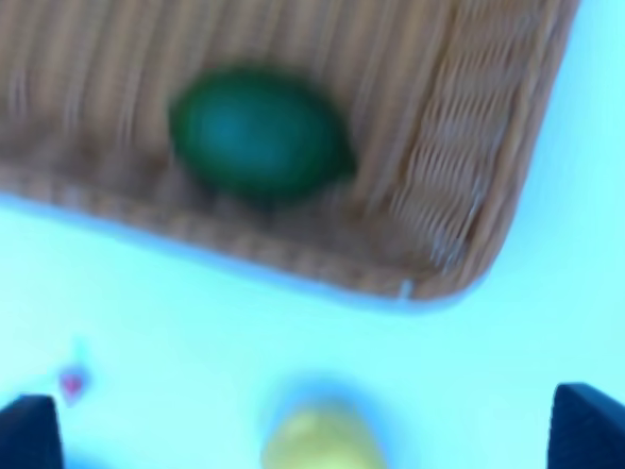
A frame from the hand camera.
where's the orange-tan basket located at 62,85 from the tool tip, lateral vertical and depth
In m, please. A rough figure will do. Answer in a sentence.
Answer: The fingertips will meet the orange-tan basket located at 62,85 after a gripper-frame move of 0.11m left, 0.03m up and 0.20m forward.
